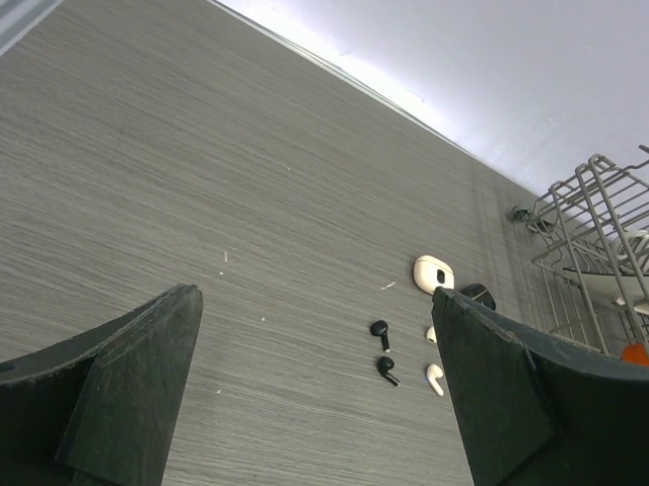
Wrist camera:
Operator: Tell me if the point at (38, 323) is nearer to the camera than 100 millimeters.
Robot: no
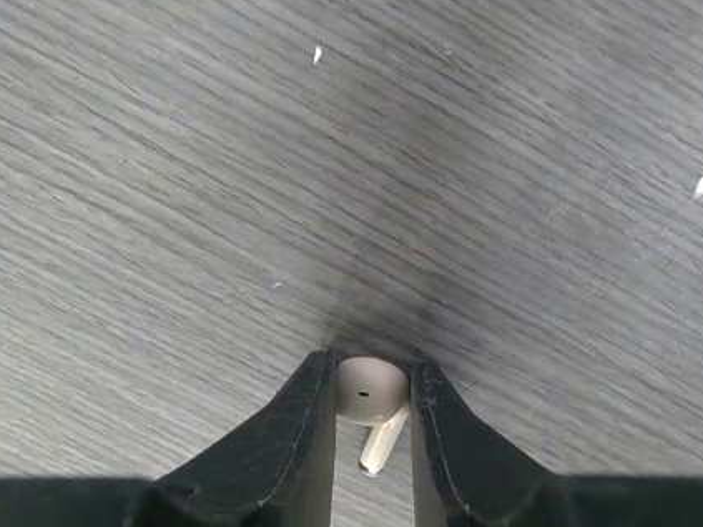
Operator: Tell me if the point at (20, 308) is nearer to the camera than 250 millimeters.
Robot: yes
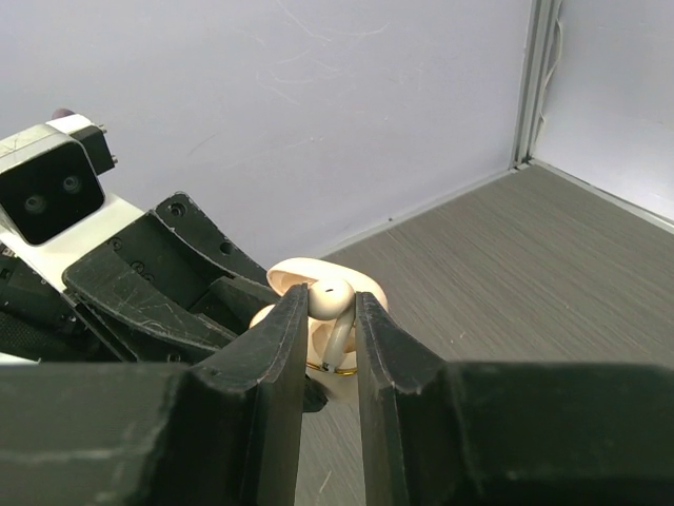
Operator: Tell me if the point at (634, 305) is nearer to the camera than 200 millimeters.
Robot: no
